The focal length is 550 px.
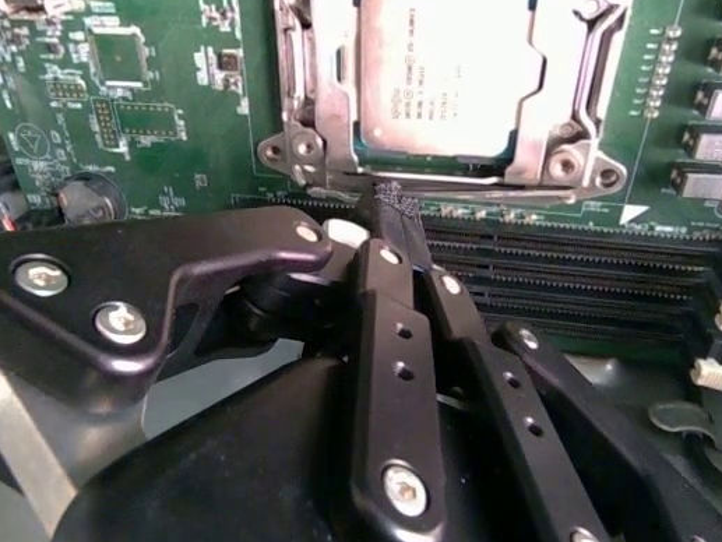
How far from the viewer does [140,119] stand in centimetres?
16.6

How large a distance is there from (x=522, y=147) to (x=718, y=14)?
51mm

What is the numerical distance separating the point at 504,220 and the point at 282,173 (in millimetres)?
68

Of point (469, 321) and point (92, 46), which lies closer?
point (469, 321)

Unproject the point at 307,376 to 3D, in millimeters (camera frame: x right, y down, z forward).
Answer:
(-8, 16, 85)

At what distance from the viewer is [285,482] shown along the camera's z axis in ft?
0.217

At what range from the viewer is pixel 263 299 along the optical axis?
108 mm

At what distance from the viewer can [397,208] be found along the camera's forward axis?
0.147 meters

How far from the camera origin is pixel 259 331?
112 mm

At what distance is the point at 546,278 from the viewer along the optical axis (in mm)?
168

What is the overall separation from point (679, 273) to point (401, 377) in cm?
11.2

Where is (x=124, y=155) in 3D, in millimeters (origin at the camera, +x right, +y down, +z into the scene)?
(-76, -37, 174)

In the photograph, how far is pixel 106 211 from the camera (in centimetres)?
18.0

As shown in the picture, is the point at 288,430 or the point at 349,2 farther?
the point at 349,2

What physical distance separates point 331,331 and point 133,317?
46mm

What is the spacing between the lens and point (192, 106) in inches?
6.31

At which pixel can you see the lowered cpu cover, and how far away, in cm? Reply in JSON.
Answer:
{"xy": [319, 85], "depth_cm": 14.2}

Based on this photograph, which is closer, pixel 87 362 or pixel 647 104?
pixel 87 362
